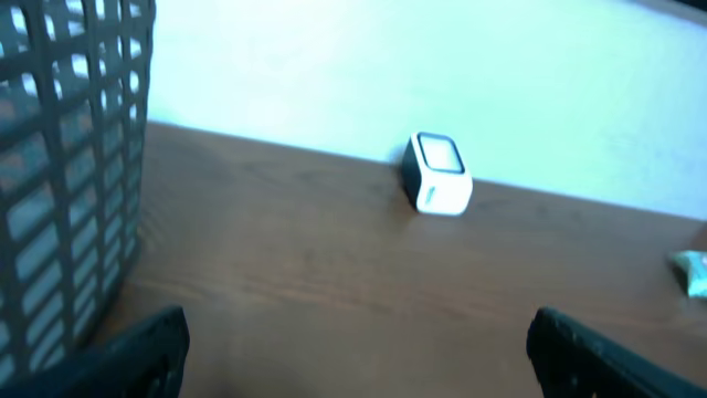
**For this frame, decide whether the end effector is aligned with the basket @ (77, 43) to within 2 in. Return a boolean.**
False

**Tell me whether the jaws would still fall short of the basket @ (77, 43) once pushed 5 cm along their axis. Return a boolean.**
True

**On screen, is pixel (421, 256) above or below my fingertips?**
Above

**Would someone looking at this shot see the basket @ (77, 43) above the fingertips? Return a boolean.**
True

